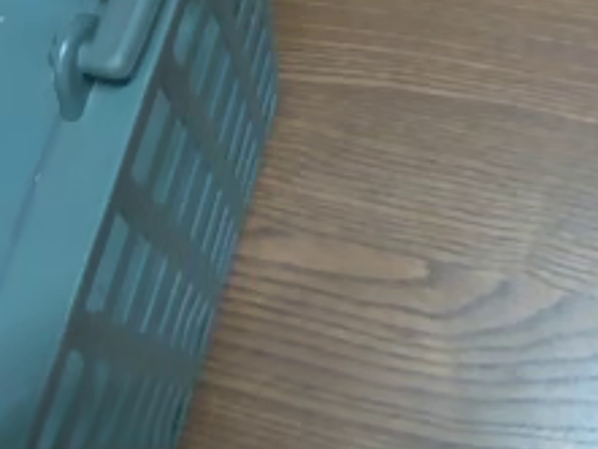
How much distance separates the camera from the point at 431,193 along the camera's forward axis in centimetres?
44.5

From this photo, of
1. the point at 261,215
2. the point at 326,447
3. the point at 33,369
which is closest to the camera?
the point at 33,369

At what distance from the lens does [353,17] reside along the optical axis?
1.564 feet

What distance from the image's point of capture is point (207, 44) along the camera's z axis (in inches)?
10.69

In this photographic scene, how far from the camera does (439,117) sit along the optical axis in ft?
1.492

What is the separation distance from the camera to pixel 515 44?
1.506ft

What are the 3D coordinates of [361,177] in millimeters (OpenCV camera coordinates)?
(33, -25, 452)

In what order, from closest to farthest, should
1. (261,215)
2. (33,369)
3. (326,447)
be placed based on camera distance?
(33,369) → (326,447) → (261,215)

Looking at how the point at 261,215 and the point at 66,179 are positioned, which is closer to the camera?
the point at 66,179

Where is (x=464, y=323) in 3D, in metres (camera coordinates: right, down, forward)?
(0.081, 0.047, 0.426)

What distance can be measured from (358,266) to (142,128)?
0.273 m

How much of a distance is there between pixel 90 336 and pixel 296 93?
0.870 ft

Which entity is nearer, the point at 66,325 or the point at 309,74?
the point at 66,325

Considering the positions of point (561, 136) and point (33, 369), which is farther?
point (561, 136)

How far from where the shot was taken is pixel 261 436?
426mm

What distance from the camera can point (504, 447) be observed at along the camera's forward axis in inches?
16.10

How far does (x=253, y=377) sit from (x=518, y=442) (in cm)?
12.9

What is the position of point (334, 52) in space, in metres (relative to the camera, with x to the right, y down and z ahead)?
(0.020, -0.094, 0.473)

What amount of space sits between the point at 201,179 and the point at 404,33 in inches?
8.16

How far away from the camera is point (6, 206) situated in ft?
1.485

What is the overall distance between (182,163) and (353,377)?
0.188 m

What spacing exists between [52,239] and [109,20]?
0.141ft

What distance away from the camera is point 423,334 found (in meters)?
0.428
